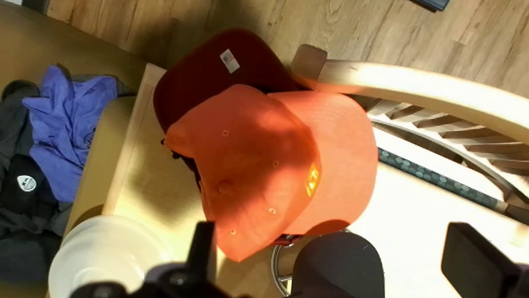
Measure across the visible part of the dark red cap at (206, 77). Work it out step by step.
Actual size ≈ 16.6 cm
Edge pixels: (154, 93), (276, 57)
Size in the image = √((276 − 154)² + (93 − 57)²) = 127 px
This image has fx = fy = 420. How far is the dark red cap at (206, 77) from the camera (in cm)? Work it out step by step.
Distance = focal length × actual size / size in the image = 420 × 16.6 / 127 = 54.9 cm
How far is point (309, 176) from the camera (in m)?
0.452
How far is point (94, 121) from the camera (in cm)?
82.4
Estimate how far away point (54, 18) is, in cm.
142.2
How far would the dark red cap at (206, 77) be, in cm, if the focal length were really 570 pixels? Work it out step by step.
Distance = focal length × actual size / size in the image = 570 × 16.6 / 127 = 74.5 cm
